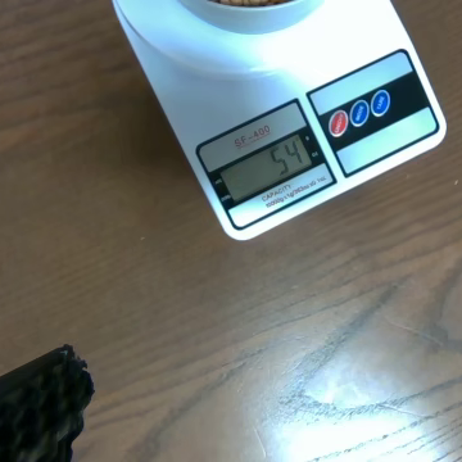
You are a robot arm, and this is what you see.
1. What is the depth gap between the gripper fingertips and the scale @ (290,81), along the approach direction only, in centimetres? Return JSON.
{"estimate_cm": 18.9}
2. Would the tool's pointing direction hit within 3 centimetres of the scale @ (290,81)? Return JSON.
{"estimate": false}
